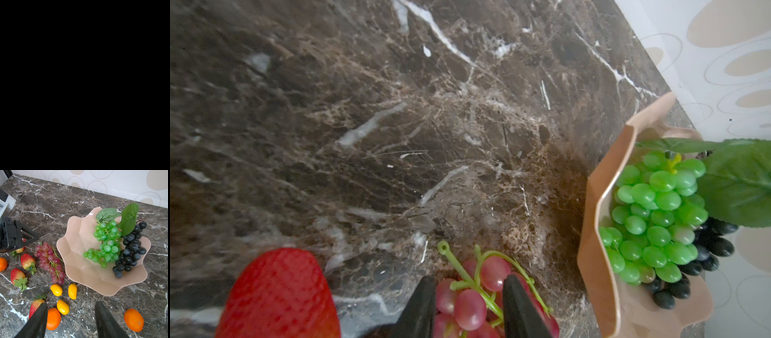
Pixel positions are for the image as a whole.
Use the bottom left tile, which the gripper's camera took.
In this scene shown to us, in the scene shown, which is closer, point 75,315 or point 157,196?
point 75,315

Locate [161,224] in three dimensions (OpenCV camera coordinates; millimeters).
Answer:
(285, -105, 397)

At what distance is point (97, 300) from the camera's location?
278 mm

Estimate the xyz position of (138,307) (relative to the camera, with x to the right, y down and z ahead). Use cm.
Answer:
(14.6, 13.5, 28.0)

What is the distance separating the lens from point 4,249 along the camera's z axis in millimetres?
199

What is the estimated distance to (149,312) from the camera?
0.277 metres

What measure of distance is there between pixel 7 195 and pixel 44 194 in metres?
0.269

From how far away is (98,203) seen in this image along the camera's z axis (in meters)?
0.428

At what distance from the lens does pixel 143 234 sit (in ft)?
1.230

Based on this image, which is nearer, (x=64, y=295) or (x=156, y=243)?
(x=64, y=295)

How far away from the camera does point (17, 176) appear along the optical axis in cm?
49.1

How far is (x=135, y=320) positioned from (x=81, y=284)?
0.150m

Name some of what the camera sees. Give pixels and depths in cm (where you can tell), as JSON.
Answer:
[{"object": "strawberry", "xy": [36, 305]}, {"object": "pale pink fruit bowl", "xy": [82, 272], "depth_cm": 28.0}, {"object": "tangerine", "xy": [53, 318], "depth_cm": 22.6}]

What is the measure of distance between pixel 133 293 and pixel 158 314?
0.227 ft

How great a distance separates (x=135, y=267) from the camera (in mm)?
275

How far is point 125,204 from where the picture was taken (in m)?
0.431

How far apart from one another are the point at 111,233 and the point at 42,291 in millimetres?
261
